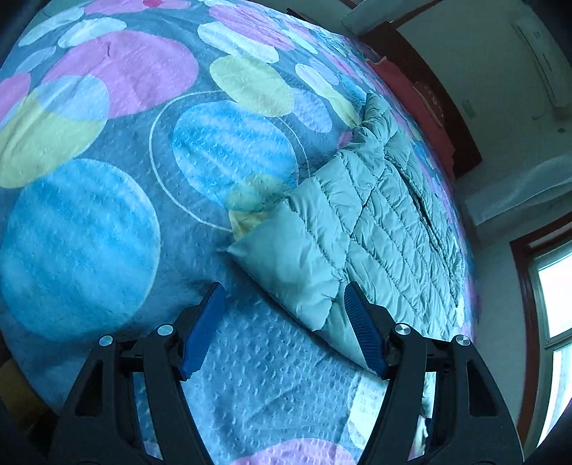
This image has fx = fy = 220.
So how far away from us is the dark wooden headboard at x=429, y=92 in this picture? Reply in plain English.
Measured from the camera, the dark wooden headboard at x=429, y=92 is 41.3 inches away.

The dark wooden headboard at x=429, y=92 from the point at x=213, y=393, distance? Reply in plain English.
The dark wooden headboard at x=429, y=92 and the point at x=213, y=393 are 68.6 inches apart.

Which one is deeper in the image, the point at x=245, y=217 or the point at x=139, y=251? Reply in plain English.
As for the point at x=139, y=251 and the point at x=245, y=217, the farther away is the point at x=245, y=217.

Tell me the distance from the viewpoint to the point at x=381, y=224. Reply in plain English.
In camera coordinates, the point at x=381, y=224 has a depth of 9.1 inches.

